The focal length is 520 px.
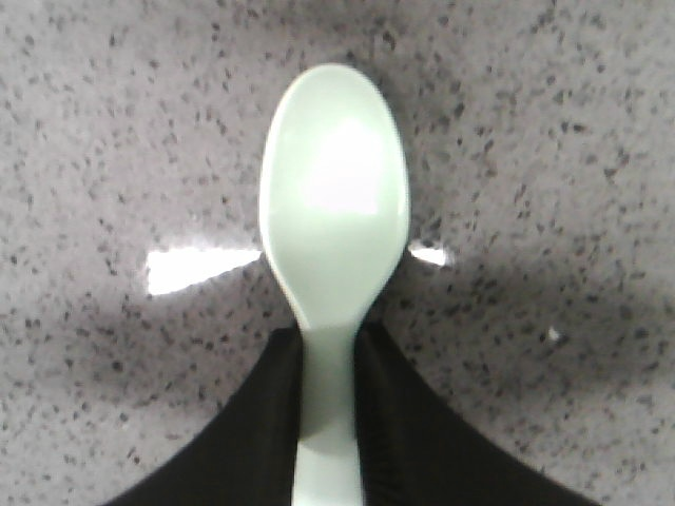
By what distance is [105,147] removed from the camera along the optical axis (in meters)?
0.120

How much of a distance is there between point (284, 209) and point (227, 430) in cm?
4.8

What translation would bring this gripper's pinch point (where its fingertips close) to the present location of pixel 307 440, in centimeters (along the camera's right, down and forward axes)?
(-0.5, 1.8, 0.0)

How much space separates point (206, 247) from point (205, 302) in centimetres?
1.3

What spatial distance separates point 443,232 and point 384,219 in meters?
0.018

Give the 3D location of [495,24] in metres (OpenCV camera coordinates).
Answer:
(0.037, -0.045, 0.115)

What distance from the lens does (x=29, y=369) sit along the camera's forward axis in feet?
0.419

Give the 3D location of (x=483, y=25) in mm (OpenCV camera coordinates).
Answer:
(34, -45, 115)

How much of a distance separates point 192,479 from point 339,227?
59mm

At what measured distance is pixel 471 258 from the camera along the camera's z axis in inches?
4.81

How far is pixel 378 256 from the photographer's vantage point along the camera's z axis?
112 mm

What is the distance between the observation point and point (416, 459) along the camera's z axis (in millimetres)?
69

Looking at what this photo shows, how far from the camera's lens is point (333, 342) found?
0.114 metres

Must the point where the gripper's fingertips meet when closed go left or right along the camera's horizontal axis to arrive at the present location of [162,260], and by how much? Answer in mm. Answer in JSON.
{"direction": "left", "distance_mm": 39}

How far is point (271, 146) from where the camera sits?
111 mm

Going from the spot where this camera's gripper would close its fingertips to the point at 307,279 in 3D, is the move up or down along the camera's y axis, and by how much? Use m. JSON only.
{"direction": "up", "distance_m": 0.019}

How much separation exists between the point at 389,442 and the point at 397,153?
6.0cm

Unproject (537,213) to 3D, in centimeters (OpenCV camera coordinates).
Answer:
(4.8, -0.4, 12.1)

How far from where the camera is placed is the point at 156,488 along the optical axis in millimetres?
62

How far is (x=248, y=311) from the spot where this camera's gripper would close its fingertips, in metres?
0.022

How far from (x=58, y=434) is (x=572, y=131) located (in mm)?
141

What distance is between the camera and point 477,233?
0.398 feet
